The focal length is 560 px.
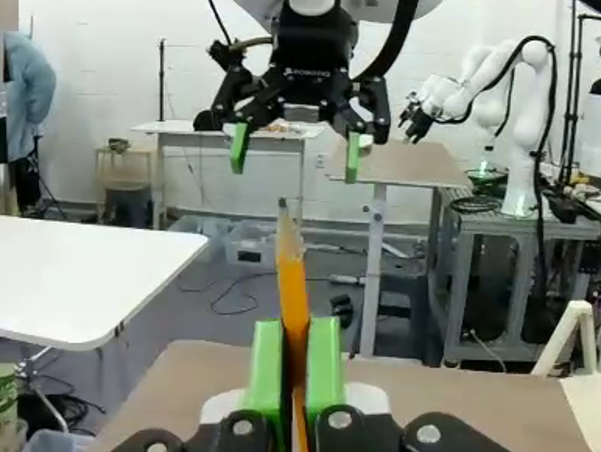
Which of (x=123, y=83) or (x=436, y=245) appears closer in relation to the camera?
(x=436, y=245)

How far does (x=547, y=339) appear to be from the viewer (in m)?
2.504

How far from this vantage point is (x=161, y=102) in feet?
14.315

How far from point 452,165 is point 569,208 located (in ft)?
1.909

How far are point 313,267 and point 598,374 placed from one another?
2.717 meters

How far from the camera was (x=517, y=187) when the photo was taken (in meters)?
2.283

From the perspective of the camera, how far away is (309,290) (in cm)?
354.8

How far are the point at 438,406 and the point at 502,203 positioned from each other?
6.265ft

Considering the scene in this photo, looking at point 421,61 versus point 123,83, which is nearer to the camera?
point 421,61

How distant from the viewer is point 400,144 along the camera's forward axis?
301.0 cm

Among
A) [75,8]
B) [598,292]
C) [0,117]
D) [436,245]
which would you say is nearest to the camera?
[0,117]

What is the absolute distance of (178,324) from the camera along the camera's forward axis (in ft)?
9.606

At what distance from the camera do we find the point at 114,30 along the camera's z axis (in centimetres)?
429.0

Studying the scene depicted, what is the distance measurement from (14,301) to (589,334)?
1235 mm

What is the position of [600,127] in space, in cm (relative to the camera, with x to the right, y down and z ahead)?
(139.7, -44.9, 235.1)

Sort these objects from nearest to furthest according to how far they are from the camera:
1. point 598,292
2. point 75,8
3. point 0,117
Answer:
point 0,117 < point 598,292 < point 75,8

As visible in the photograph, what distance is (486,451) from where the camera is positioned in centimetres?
9.8

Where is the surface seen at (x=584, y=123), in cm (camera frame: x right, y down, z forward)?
(133.9, -47.0, 240.1)

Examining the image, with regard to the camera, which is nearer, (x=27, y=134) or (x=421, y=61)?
(x=27, y=134)

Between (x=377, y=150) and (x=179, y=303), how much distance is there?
1.420m

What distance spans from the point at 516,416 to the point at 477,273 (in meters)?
2.139

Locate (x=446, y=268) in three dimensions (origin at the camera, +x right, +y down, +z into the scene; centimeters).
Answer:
(76.6, 22.8, 290.5)

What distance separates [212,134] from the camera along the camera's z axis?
11.344 ft
